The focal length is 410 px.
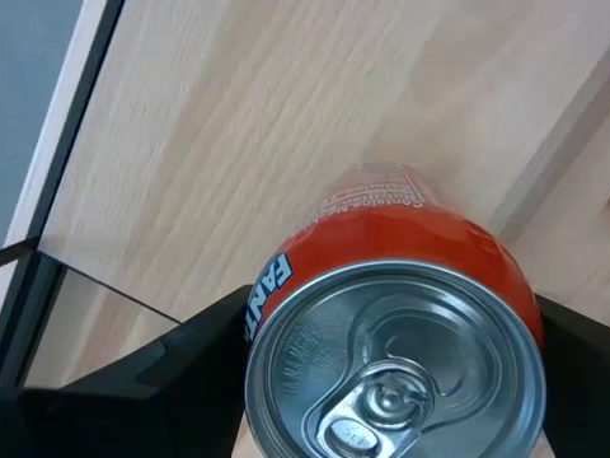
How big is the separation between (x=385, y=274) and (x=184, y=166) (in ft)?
0.53

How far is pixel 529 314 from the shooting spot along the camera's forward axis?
0.07 m

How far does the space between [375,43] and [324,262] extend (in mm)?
143

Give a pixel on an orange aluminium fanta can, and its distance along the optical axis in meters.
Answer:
[395,332], 0.072 meters

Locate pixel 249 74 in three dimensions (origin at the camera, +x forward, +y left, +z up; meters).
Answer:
(0.193, 0.025, 0.071)

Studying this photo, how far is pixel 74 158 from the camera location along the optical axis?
216 millimetres

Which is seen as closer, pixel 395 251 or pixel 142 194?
pixel 395 251

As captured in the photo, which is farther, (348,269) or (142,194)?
(142,194)

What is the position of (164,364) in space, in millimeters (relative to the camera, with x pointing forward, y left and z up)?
(67, 22, -21)

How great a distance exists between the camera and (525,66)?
175 mm

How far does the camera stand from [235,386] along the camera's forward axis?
0.284 ft

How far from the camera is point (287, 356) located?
76mm

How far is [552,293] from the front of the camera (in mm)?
248

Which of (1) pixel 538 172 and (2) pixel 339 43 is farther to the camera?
(1) pixel 538 172

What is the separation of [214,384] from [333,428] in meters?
0.02

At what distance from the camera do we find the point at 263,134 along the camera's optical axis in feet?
0.66

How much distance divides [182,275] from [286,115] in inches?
3.96

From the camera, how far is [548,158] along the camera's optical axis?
0.23 m
